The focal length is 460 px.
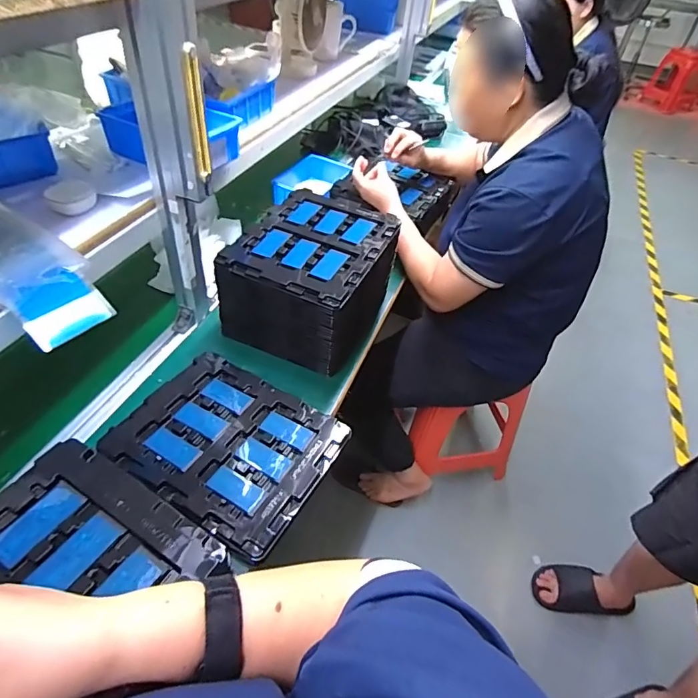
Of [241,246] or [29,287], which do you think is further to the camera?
[241,246]

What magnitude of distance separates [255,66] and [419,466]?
3.553 ft

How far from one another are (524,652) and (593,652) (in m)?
0.186

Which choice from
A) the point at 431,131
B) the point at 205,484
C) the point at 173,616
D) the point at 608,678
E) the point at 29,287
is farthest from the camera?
the point at 431,131

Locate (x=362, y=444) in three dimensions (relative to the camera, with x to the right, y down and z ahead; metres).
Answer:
(0.043, 0.296, 1.432)

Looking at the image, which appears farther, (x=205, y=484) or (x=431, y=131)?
(x=431, y=131)

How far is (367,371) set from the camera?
137.0cm

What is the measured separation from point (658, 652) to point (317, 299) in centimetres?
136.6

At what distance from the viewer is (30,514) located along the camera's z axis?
0.426 metres

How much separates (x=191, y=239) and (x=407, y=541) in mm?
1076

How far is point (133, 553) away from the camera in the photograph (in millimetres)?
410

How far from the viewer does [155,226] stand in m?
0.707

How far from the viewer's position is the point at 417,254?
94.4cm

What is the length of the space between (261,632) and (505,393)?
0.870m

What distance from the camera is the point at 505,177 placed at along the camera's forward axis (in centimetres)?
81.2

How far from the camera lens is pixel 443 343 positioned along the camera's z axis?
42.68 inches

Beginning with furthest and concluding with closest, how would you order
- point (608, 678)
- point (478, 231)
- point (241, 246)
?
point (608, 678) → point (478, 231) → point (241, 246)

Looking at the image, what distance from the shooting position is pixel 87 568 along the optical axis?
398 mm

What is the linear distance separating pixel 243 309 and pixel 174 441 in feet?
0.780

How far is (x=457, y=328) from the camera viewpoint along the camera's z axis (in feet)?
3.464

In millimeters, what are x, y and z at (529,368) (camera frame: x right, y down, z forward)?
(413, 43, 1050)

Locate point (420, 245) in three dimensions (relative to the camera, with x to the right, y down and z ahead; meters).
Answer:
(0.148, -0.213, 0.951)

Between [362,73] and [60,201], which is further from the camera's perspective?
[362,73]
